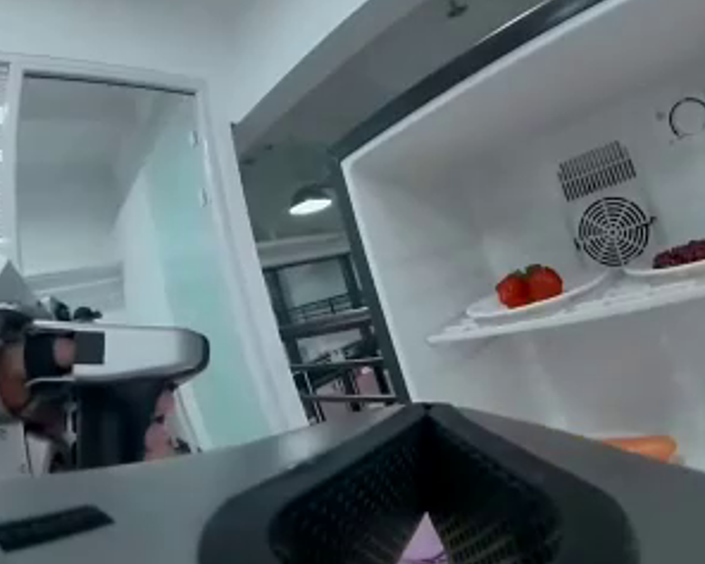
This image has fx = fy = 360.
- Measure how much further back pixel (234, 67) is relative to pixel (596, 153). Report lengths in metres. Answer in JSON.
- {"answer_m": 1.54}
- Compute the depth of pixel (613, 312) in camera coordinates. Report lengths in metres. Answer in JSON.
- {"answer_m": 0.21}
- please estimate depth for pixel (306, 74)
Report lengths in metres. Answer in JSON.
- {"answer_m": 1.50}
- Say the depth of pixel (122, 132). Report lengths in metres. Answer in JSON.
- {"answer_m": 1.85}
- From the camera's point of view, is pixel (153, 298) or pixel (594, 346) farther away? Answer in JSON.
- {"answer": "pixel (153, 298)"}
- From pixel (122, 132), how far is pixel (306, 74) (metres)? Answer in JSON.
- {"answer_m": 1.15}
